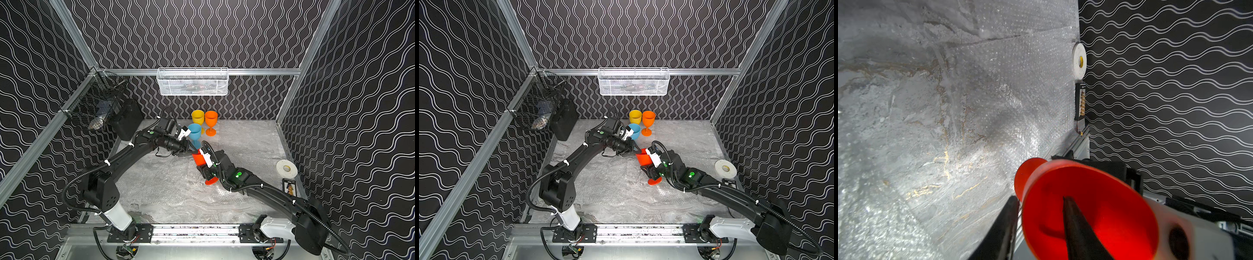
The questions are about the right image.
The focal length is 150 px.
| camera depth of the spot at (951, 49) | 222mm |
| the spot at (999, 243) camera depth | 60mm |
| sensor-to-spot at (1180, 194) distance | 607mm |
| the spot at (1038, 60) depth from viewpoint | 376mm |
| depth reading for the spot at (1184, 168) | 563mm |
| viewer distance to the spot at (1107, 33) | 551mm |
